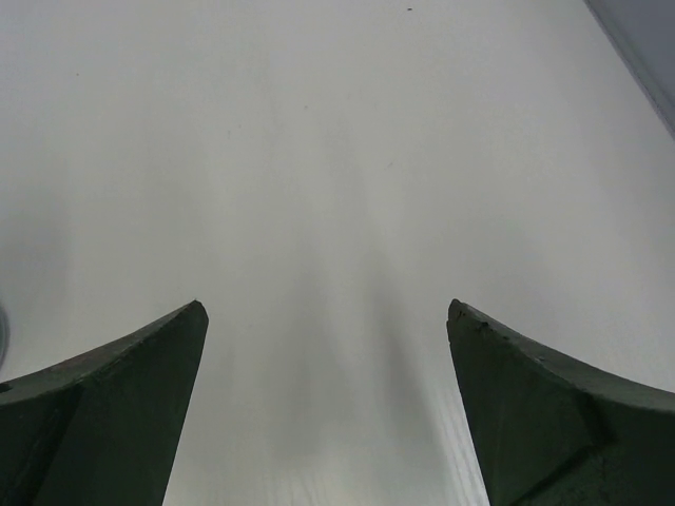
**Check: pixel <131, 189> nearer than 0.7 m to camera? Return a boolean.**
True

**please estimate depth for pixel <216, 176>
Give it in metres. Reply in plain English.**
The distance from the camera to pixel <216, 176> is 0.292 m.

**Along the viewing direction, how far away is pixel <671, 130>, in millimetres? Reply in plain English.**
Pixel <671, 130> appears at a camera distance of 270 mm.

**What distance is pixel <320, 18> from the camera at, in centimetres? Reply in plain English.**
Measured from the camera, pixel <320, 18> is 34.1 cm away.

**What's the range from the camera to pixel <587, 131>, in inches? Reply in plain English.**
The z-distance from the camera to pixel <587, 131> is 10.8 in.

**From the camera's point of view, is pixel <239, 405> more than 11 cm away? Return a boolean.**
True

